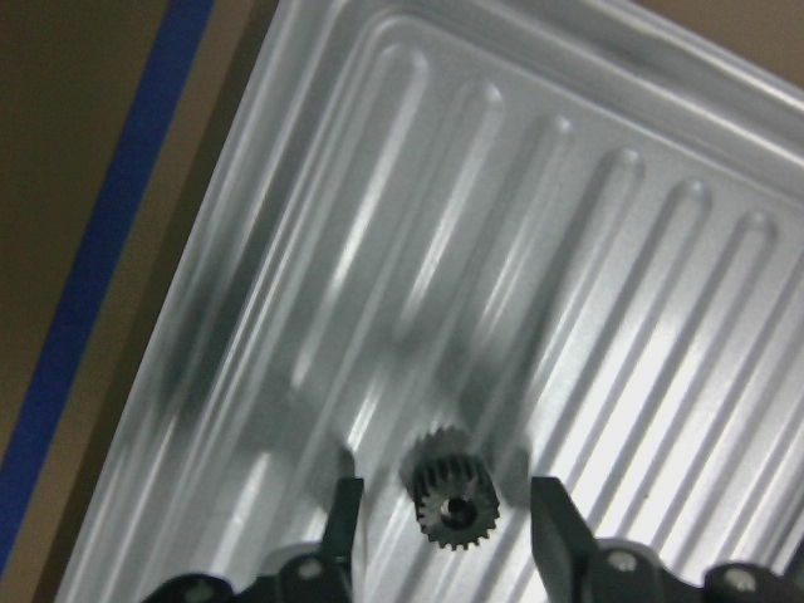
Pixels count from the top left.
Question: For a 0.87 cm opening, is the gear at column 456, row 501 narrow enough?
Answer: No

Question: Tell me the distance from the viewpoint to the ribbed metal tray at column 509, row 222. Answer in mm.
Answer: 152 mm

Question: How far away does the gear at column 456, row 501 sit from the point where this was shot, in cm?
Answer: 15.7 cm

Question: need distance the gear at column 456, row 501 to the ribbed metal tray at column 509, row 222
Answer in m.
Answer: 0.076 m

